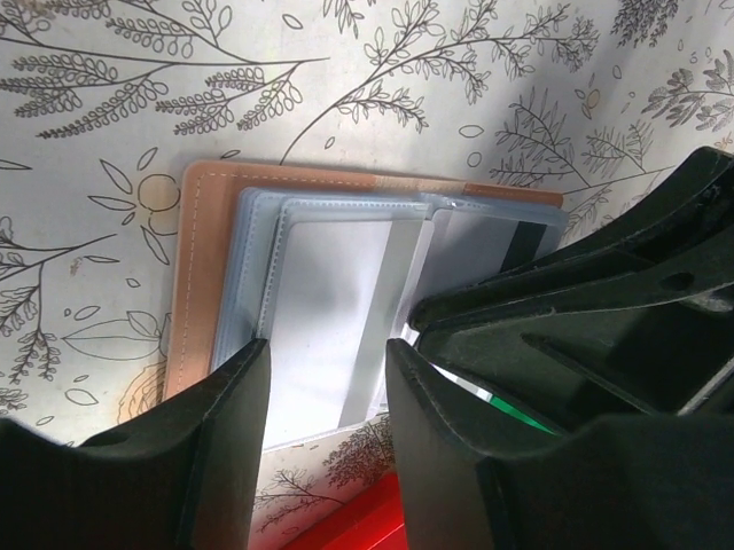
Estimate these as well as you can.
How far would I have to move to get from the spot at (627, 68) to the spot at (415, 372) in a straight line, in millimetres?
~169 millimetres
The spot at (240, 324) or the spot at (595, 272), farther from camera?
The spot at (595, 272)
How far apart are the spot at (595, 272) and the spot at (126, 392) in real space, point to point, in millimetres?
~161 millimetres
